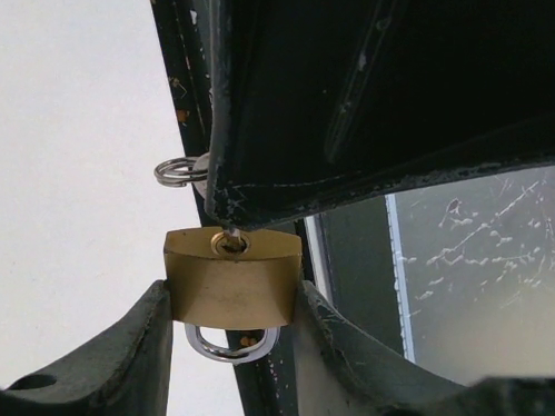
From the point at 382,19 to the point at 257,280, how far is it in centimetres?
7.5

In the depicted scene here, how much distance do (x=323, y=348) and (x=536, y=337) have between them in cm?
48.0

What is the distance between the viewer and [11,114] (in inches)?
9.40

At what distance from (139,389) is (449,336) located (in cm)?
39.5

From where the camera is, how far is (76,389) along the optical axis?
6.5 centimetres

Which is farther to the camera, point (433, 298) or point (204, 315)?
point (433, 298)

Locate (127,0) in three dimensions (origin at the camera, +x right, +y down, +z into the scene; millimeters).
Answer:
(-83, -113, 261)

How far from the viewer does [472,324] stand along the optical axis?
17.13 inches

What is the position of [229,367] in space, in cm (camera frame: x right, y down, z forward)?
(-3.3, 11.0, 32.3)

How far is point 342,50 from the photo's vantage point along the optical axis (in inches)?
2.94

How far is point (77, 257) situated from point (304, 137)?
215 millimetres

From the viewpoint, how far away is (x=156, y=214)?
28.4 cm

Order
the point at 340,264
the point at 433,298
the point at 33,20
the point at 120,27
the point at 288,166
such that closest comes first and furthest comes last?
the point at 288,166
the point at 33,20
the point at 120,27
the point at 340,264
the point at 433,298

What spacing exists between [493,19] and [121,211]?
241 millimetres

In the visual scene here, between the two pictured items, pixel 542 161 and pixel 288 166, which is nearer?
pixel 542 161

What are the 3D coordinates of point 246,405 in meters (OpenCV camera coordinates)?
(-0.023, 0.142, 0.336)

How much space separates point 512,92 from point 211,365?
0.931ft

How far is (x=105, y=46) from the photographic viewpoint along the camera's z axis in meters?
0.258

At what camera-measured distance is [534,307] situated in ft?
1.570

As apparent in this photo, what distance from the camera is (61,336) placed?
0.866ft

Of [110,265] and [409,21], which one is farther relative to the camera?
[110,265]

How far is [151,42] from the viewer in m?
0.270

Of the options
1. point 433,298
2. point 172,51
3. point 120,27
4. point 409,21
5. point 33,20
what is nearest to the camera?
point 409,21
